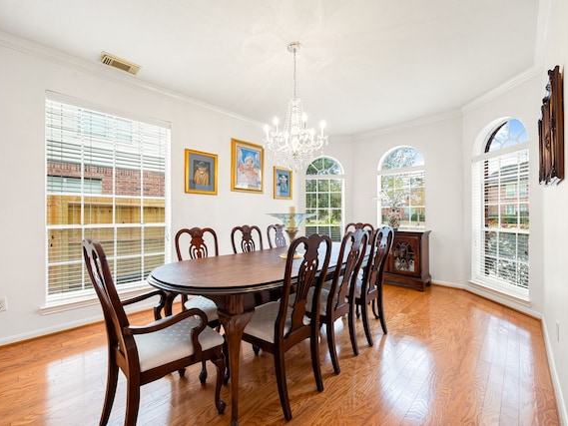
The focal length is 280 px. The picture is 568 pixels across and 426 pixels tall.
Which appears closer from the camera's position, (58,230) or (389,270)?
(58,230)

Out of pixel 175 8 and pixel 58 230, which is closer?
pixel 175 8

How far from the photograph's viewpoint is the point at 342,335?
270 cm

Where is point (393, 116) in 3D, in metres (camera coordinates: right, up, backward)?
(1.76, 1.56, -4.50)

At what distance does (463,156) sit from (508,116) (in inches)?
31.9

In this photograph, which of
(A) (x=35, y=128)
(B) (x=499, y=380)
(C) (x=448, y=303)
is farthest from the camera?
(C) (x=448, y=303)

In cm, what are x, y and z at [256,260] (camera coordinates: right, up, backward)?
(-24, -41, -235)

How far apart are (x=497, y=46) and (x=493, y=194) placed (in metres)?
1.99

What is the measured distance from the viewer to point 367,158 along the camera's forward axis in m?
5.37

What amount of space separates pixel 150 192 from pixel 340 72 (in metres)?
2.66

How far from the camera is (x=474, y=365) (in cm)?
217

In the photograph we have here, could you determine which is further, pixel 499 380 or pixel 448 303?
pixel 448 303

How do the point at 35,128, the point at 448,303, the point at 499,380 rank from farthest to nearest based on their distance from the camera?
the point at 448,303, the point at 35,128, the point at 499,380

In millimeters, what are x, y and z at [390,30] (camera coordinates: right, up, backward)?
(893, 1535, -2347)

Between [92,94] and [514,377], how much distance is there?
4.51 metres

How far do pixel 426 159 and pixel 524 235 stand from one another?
5.85ft

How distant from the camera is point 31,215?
2.51 metres

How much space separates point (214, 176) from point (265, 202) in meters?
1.15

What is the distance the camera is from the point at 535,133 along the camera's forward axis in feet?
10.3

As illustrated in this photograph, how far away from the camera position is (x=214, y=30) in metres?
2.32

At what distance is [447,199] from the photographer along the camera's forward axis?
4436 mm

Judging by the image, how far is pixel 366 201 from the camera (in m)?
5.37

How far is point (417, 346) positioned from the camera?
2.47 metres
